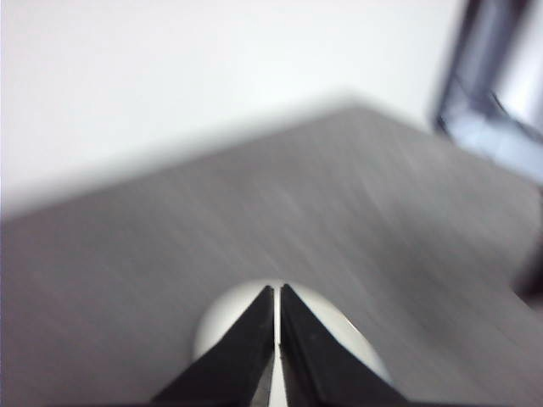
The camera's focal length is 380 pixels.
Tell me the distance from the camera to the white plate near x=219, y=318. 50.4 centimeters
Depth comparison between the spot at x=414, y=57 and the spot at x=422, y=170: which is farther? the spot at x=414, y=57
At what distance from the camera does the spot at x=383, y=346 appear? 49.8 centimeters
